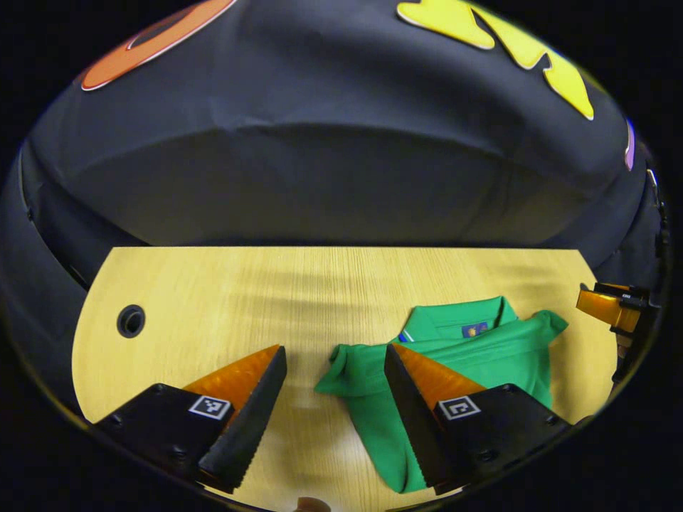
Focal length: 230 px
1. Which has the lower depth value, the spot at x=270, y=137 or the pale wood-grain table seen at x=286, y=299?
The spot at x=270, y=137
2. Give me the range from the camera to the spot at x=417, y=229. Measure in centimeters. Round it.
~26 centimeters
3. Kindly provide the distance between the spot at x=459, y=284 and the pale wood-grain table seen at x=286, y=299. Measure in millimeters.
~194 millimeters
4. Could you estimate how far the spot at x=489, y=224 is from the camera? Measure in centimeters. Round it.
~25 centimeters
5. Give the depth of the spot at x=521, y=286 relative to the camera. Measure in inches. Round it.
~10 inches
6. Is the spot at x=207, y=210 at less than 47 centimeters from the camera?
Yes
